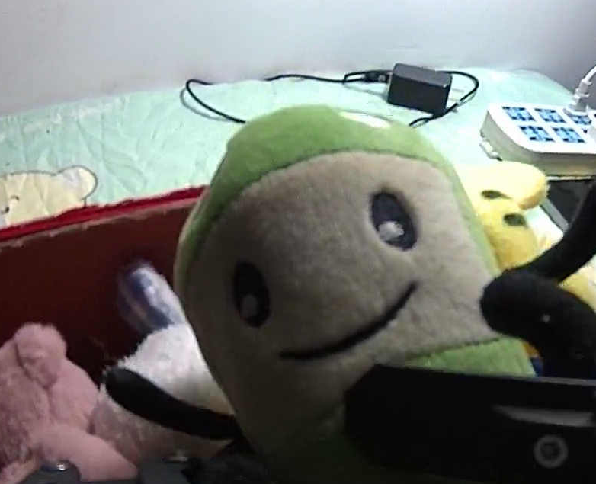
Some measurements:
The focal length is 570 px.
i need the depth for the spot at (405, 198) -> 4.6 inches
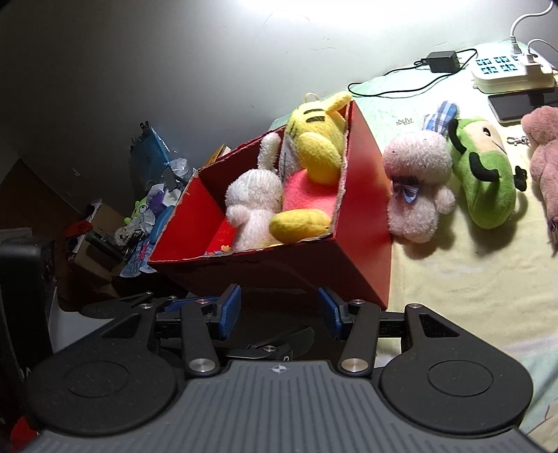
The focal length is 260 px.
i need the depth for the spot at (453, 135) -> 8.2 inches
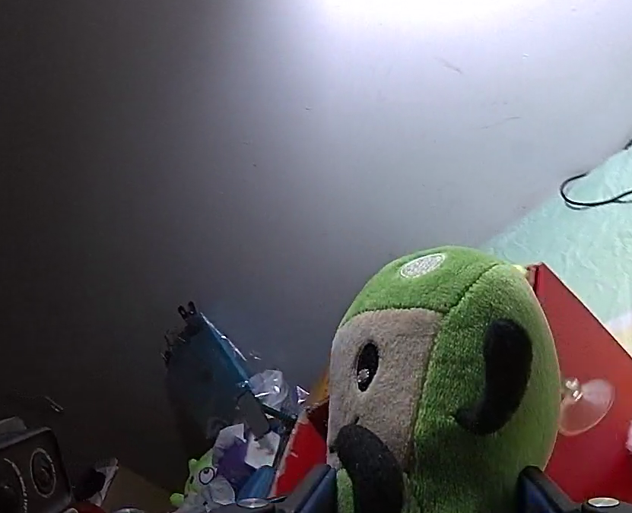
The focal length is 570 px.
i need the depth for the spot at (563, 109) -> 25.3 inches
